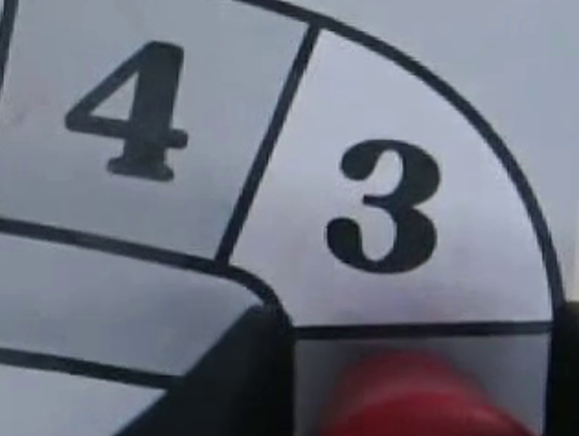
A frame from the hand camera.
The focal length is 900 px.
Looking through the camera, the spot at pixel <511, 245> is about 0.153 meters away.
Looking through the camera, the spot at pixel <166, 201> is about 0.155 meters away.
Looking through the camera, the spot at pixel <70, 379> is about 0.154 meters away.
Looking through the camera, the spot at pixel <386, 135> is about 0.154 meters away.
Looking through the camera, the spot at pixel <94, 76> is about 0.156 meters away.
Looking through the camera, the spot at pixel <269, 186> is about 0.154 meters away.
